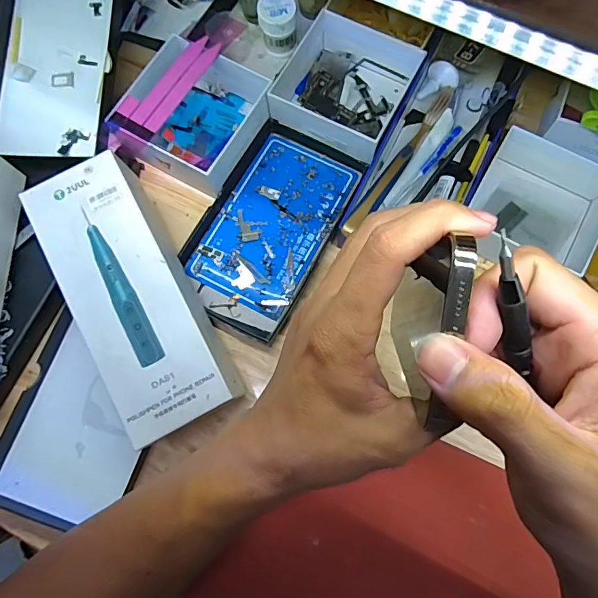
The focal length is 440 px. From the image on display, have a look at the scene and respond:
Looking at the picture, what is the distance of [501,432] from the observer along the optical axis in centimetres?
12.7

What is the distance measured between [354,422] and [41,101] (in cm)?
39.1

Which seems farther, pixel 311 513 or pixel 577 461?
pixel 311 513

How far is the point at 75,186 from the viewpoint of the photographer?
315 mm

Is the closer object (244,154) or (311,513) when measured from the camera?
(311,513)

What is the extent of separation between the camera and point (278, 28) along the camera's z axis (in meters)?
0.385

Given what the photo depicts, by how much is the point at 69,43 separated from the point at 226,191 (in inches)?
7.71

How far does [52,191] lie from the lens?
317 mm

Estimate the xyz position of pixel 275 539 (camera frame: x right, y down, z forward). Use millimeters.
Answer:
(-15, 169, 313)

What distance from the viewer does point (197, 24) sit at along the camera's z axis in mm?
396

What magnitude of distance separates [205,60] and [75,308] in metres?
0.231

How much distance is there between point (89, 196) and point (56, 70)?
0.165m

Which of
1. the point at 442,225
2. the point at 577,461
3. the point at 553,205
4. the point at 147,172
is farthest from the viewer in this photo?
the point at 147,172

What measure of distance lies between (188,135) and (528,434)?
1.199ft

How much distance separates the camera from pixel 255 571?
1.018 ft

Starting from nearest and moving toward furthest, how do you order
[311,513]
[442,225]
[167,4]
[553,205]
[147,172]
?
1. [442,225]
2. [311,513]
3. [553,205]
4. [147,172]
5. [167,4]

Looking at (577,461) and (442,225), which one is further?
(442,225)

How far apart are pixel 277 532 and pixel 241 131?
1.010 ft

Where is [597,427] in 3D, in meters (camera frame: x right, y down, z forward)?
(0.095, 0.041, 0.135)

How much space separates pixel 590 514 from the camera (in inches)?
4.87

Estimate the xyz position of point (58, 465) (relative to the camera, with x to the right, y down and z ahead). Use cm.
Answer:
(-18.3, 12.7, 34.7)

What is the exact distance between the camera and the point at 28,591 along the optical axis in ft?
0.799

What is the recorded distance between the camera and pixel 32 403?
13.78 inches
